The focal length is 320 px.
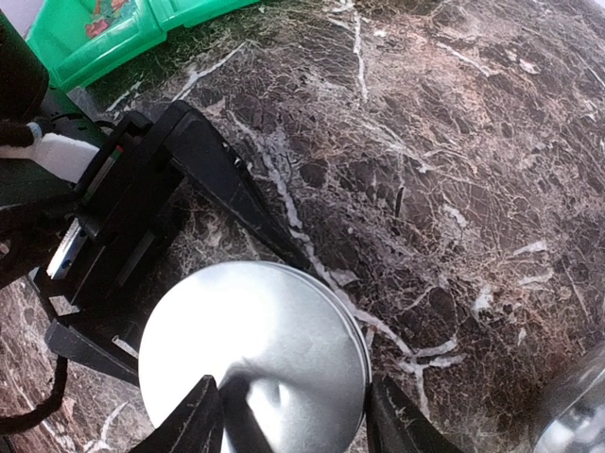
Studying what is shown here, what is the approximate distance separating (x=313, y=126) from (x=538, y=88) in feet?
0.52

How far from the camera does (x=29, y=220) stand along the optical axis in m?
0.07

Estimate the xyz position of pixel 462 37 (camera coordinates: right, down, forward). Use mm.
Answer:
(120, -135, 181)

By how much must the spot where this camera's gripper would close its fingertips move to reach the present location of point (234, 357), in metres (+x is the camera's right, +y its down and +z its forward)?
(-0.019, -0.010, 0.004)

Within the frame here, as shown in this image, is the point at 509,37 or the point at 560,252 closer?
the point at 560,252

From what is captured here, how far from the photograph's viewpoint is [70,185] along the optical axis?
120 mm

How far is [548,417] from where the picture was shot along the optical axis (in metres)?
0.09

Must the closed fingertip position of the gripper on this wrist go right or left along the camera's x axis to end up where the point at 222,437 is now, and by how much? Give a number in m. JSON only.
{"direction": "left", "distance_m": 0.024}

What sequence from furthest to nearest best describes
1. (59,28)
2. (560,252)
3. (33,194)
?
(59,28) → (560,252) → (33,194)

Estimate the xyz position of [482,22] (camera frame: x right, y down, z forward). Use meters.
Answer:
(0.142, -0.154, 0.181)

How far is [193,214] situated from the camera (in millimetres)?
189

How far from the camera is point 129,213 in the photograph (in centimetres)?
13.0

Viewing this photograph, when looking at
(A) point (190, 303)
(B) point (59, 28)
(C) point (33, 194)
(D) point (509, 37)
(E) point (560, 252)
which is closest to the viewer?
(C) point (33, 194)

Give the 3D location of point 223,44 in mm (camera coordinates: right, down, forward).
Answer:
(-54, -142, 221)

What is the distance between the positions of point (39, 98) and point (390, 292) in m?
0.21

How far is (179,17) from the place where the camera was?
197 millimetres

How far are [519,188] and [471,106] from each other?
5.8cm

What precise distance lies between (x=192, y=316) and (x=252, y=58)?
0.18 metres

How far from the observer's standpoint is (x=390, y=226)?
163 mm

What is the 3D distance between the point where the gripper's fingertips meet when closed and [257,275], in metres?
0.04

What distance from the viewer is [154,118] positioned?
21.6 centimetres

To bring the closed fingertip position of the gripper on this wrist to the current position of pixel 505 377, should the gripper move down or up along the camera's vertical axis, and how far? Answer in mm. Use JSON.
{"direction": "down", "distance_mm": 26}

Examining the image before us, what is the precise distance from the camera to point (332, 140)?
0.596 ft

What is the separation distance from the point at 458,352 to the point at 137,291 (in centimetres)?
18.7

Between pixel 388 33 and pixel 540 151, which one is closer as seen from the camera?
pixel 540 151

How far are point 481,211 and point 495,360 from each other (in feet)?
0.26

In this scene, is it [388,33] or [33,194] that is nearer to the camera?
[33,194]
